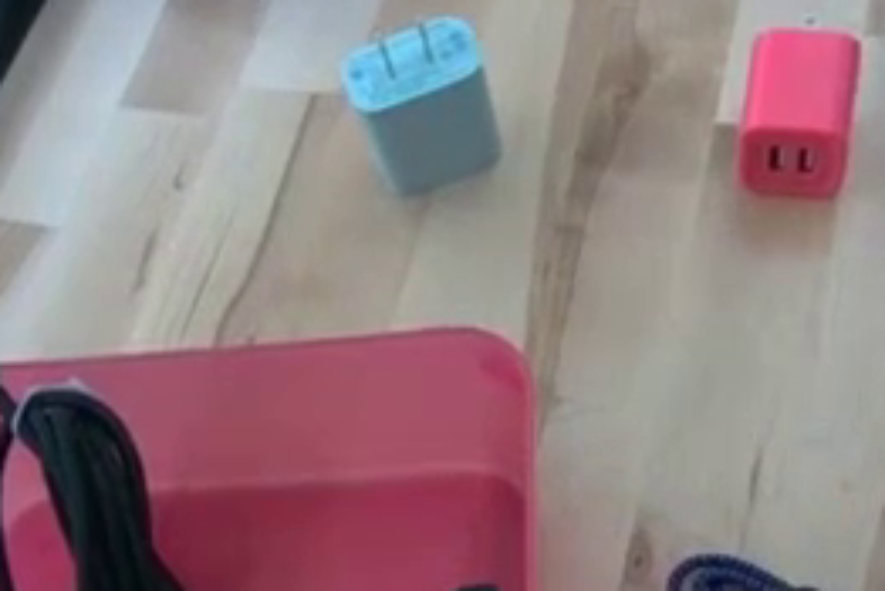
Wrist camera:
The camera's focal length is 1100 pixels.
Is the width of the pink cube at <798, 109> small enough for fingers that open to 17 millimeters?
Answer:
No
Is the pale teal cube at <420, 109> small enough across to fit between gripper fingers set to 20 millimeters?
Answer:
No
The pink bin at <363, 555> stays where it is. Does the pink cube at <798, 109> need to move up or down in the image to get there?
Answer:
Down
